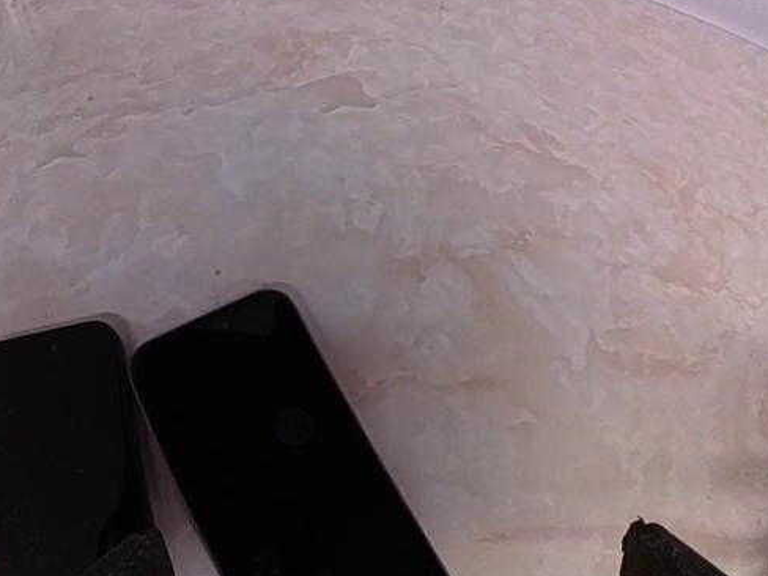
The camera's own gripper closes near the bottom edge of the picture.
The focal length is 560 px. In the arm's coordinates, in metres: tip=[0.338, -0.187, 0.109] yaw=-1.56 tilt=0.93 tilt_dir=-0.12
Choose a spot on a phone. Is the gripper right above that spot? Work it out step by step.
Phone: at (324, 557)
Going straight down, the gripper lands at: (346, 559)
Offset right in the picture: about -0.008 m
Offset up in the picture: about 0.000 m
Picture right, in the arm's axes = (cos(yaw), sin(yaw)) = (cos(-1.56), sin(-1.56)) = (0.011, -1.000)
Picture up, in the arm's axes = (-sin(yaw), cos(yaw)) = (1.000, 0.011)
Move = offset right * picture right + offset up * picture up = -0.008 * (0.011, -1.000) + 0.000 * (1.000, 0.011) = (0.000, 0.008) m
Target = tip + move = (0.338, -0.187) + (0.000, 0.008) = (0.338, -0.179) m
Distance to move = sqrt(0.000^2 + 0.008^2) = 0.008 m
Lined up (within 0.02 m)? 0.008 < 0.02, so yes
